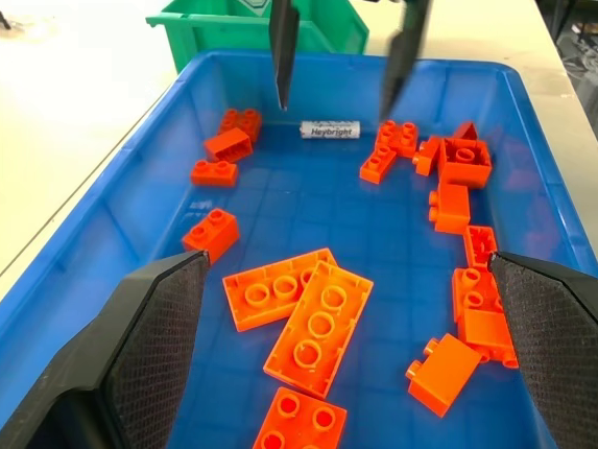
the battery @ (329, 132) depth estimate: 31.8 cm
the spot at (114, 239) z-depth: 21.1 cm
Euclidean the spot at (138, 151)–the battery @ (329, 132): 14.5 cm
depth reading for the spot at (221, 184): 28.7 cm
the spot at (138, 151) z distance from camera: 23.0 cm
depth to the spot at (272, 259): 24.2 cm
